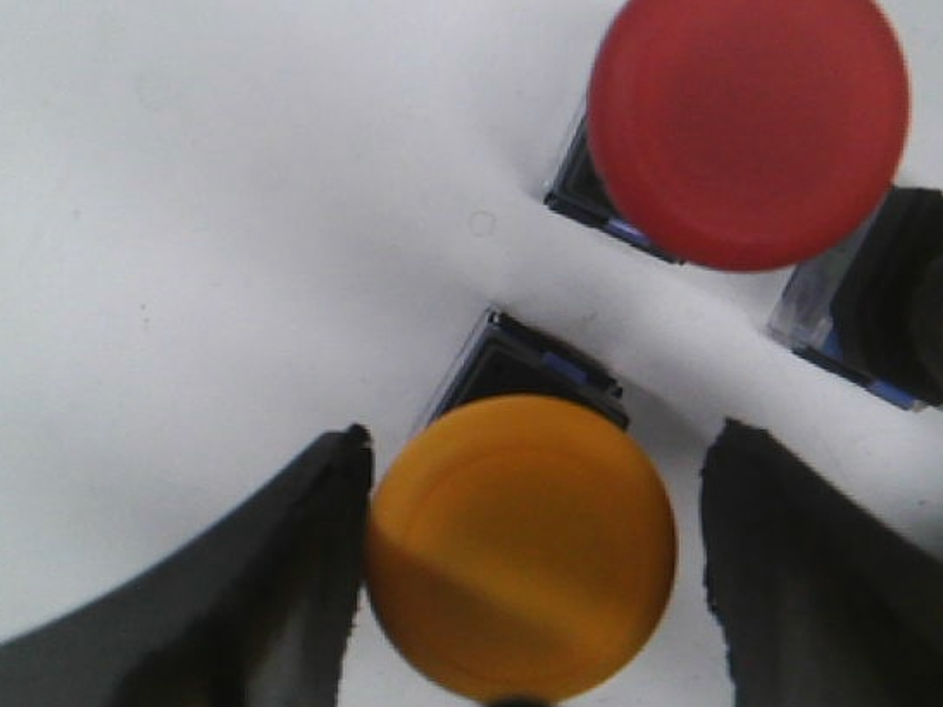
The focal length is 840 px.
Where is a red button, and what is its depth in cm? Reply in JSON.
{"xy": [749, 112], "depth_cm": 9.8}
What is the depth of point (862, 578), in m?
0.081
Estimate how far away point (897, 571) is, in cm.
8.2
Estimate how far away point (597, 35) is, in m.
0.170
